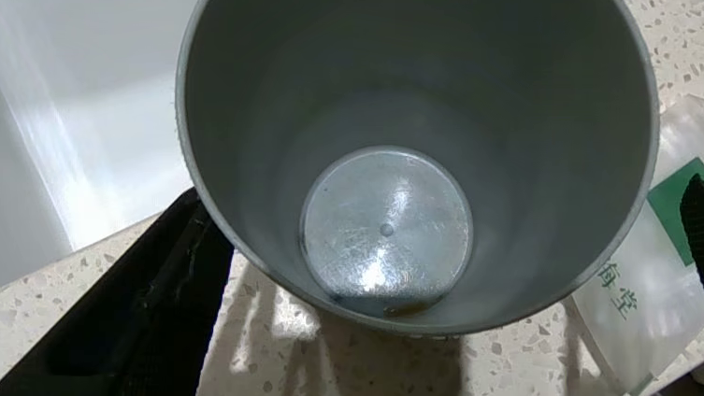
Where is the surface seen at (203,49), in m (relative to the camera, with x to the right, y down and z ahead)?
(-0.024, -0.024, 0.102)

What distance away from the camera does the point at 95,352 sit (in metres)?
0.100

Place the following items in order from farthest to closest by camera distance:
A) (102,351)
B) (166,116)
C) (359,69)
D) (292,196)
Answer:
1. (166,116)
2. (292,196)
3. (359,69)
4. (102,351)

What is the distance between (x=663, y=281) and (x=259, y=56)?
0.471 ft

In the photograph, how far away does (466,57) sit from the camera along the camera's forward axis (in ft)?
0.507

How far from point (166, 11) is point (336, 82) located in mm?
246

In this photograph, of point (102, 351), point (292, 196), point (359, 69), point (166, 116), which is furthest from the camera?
point (166, 116)

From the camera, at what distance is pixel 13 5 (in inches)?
14.43

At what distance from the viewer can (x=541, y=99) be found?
145 millimetres

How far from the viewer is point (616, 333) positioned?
0.179 meters

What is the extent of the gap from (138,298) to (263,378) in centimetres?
9.2

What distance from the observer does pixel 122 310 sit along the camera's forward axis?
0.106 metres

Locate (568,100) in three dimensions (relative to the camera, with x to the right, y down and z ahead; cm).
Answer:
(5.0, -2.2, 13.7)

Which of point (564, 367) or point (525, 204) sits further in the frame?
point (564, 367)

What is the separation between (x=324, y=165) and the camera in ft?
0.647

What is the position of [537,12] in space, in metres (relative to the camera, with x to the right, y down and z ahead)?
(0.040, -0.040, 0.131)

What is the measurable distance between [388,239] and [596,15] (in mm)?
101

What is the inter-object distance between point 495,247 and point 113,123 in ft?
0.831

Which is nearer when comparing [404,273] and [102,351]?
[102,351]

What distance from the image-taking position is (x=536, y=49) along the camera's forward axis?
5.44 inches

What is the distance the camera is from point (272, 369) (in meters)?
0.191

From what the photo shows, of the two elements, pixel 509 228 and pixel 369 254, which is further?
pixel 369 254

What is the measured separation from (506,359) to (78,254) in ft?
0.460
